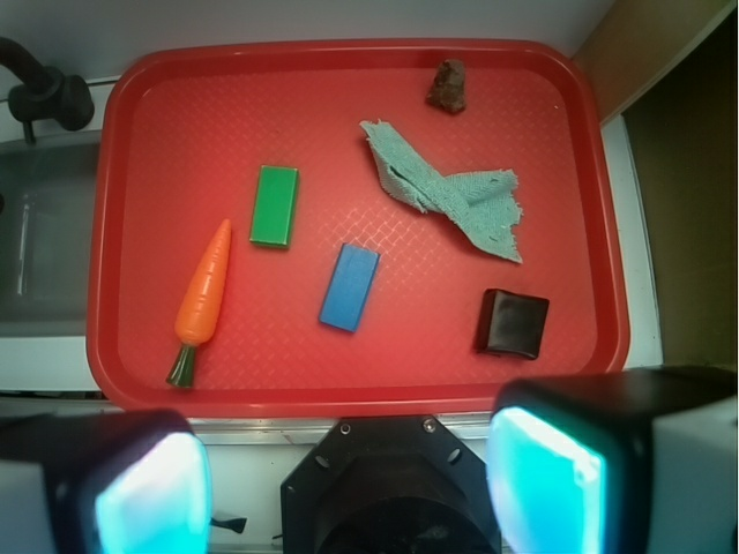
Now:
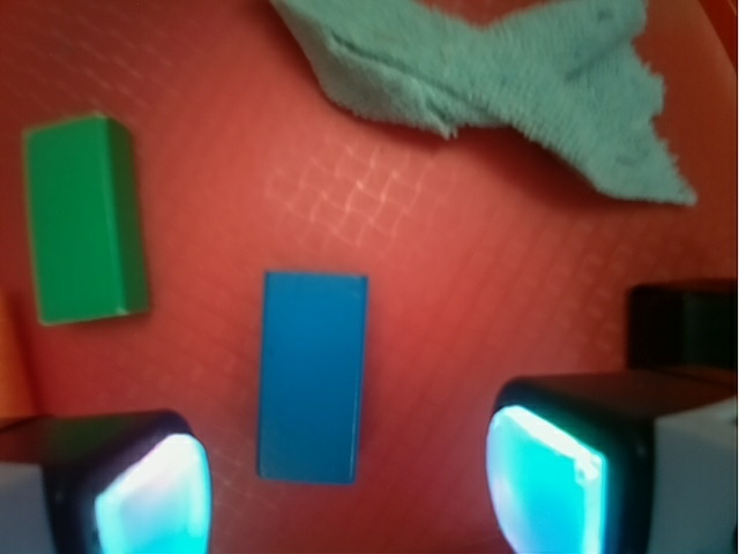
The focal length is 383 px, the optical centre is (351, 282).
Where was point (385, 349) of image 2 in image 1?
[379, 289]
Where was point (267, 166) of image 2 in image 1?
[350, 206]
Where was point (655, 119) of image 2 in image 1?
[513, 225]
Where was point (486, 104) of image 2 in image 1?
[437, 204]
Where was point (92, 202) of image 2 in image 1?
[284, 200]
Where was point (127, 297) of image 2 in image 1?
[286, 239]
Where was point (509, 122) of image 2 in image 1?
[444, 212]
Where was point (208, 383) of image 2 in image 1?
[303, 284]
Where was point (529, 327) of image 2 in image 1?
[440, 295]
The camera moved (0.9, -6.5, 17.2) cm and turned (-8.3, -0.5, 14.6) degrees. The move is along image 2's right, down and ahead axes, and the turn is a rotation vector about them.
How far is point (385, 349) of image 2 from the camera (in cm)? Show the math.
In image 1: (379, 289)
Lens distortion: small
With the camera's turn undone = (379, 289) rotated by (8.3, 0.5, -14.6) degrees = (376, 226)
Disparity in y = 226 - 349 = -123 px
Pixels from centre = 226 - 282 = -56 px
Depth = (focal length * move down - pixels from centre * move ahead) / disparity = (383 * (-6.5) - (-56) * 17.2) / (-123) = (-2489.5 - (-963.2)) / (-123) = -1526.3 / (-123) = 12.4 cm
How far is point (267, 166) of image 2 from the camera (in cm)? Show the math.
In image 1: (350, 206)
Lens distortion: small
With the camera's turn undone = (350, 206) rotated by (8.3, 0.5, -14.6) degrees = (326, 149)
Disparity in x = 326 - 267 = 59 px
Pixels from centre = 326 - 351 = -25 px
Depth = (focal length * move right - pixels from centre * move ahead) / disparity = (383 * 0.9 - (-25) * 17.2) / 59 = (344.7 - (-430)) / 59 = 774.7 / 59 = 13.1 cm
